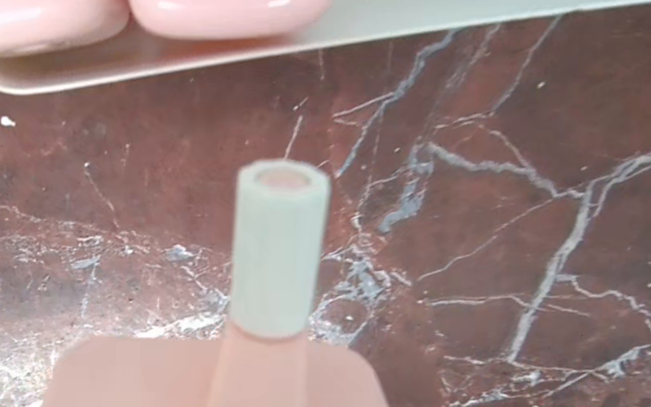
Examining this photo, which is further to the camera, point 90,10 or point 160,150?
point 160,150

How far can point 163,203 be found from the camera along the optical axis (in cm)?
22.6

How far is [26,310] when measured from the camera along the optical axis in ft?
0.721

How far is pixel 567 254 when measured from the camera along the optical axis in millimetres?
277

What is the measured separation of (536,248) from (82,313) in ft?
0.685

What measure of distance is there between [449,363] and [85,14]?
21.9cm

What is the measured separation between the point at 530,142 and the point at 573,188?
0.029 m

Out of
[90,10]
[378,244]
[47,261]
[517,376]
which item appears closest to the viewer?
[90,10]

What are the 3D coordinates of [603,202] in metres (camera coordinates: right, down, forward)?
(0.117, 0.003, 0.275)

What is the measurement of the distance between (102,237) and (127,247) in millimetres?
11

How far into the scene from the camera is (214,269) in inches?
9.35

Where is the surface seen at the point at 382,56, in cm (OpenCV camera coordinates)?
(1.9, -5.2, 23.7)

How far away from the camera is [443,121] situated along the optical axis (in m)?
0.249

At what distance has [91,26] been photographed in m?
0.138

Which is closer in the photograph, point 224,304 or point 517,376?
point 224,304

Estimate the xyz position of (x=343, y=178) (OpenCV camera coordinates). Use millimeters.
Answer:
(5, -8, 243)

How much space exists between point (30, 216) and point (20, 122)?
0.119 ft

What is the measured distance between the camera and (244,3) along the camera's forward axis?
5.61 inches

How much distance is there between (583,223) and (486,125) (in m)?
0.065

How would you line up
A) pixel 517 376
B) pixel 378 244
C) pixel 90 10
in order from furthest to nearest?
pixel 517 376
pixel 378 244
pixel 90 10

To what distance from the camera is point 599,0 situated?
0.205m

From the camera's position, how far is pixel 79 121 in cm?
21.1

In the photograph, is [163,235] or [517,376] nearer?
[163,235]
